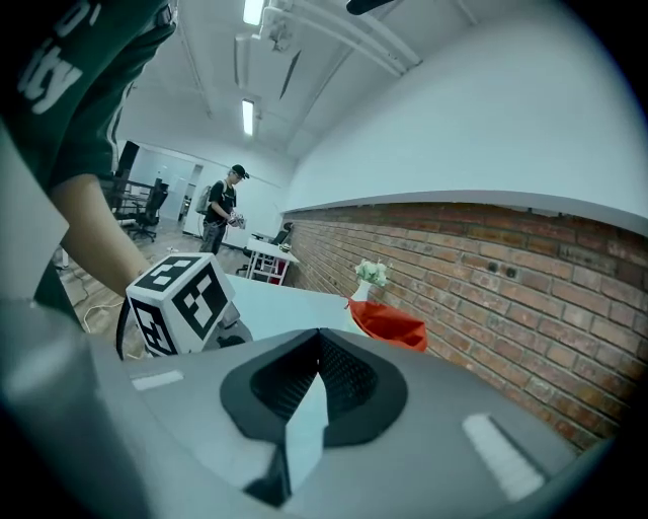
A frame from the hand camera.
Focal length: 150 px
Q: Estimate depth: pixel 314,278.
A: 158.0 centimetres.
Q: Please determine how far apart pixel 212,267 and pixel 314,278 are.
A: 147.6 centimetres.
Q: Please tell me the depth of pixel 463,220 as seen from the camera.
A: 50.7 centimetres.
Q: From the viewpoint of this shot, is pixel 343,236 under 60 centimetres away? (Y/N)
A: N.
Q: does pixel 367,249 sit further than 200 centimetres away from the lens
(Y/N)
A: N.
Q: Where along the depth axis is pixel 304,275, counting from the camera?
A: 184.3 centimetres.
